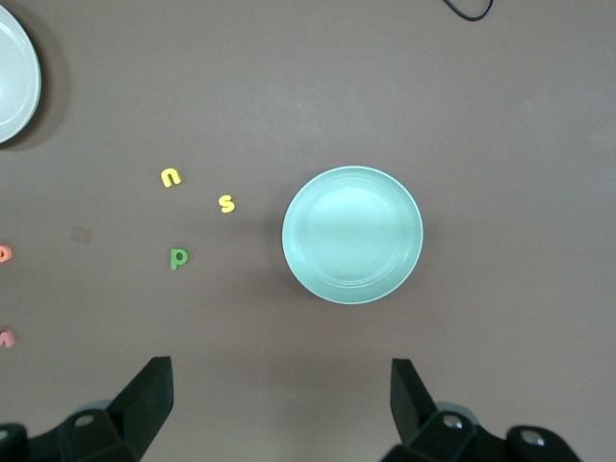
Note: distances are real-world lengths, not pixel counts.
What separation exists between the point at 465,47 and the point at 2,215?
27.69 inches

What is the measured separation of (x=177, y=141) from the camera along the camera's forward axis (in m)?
0.53

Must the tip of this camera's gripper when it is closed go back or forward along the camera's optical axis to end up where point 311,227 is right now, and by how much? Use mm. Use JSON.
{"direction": "forward", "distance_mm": 378}

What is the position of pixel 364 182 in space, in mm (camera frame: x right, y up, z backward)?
(76, 71, -530)

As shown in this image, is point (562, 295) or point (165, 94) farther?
point (562, 295)

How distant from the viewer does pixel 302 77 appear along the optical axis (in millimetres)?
509

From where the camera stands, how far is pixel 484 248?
55.3 centimetres

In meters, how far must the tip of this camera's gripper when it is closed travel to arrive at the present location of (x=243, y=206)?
0.40

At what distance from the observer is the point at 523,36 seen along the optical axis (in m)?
0.50

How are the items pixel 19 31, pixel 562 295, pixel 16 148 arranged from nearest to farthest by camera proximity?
pixel 19 31
pixel 16 148
pixel 562 295

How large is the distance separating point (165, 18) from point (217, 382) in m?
0.54

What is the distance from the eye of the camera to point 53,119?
1.704 ft

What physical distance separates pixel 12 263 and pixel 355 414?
58.1 cm

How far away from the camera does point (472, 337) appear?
1.897ft

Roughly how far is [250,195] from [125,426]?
0.44m

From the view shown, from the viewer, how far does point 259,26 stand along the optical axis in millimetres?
497

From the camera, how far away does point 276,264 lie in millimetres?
558

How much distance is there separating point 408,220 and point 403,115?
14.7 cm

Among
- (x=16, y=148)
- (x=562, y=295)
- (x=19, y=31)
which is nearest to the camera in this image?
(x=19, y=31)

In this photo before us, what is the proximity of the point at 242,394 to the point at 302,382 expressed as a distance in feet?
0.33

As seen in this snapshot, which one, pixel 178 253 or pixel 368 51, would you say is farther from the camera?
pixel 178 253

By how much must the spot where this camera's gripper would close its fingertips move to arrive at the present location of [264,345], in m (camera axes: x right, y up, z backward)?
(-0.061, -0.116, -0.416)

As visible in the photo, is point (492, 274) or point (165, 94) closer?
point (165, 94)

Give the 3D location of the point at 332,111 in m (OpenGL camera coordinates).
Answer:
(0.031, 0.169, -0.518)

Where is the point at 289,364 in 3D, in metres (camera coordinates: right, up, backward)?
(-0.033, -0.208, -0.585)

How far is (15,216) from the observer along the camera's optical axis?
54.4 cm

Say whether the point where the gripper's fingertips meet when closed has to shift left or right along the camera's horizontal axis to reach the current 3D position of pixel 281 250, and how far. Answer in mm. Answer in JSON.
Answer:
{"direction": "left", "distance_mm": 32}
